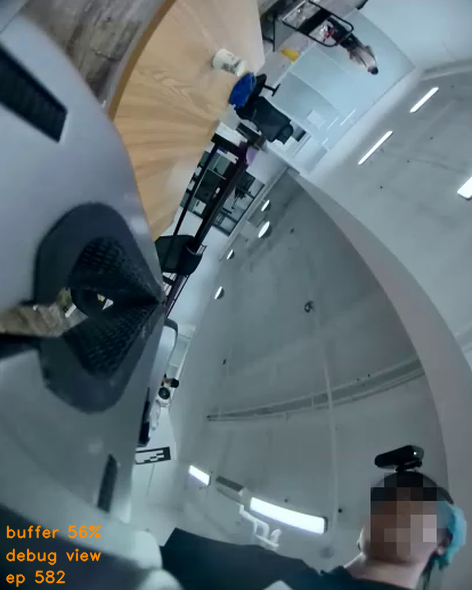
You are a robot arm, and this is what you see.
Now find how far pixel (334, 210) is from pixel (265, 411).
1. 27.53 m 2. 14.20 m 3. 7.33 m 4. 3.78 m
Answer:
4.
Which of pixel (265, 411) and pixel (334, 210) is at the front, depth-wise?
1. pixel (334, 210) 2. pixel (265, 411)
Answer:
1.
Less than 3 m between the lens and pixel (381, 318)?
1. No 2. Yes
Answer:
2.
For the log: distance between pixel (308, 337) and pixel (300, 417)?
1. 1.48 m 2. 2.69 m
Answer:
1.
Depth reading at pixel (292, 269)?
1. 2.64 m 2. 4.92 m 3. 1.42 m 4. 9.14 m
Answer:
2.
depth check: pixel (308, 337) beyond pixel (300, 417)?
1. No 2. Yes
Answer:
2.
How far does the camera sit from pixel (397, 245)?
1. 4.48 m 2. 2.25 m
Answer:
2.
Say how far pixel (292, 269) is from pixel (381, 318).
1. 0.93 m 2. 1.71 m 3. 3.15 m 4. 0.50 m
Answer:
3.
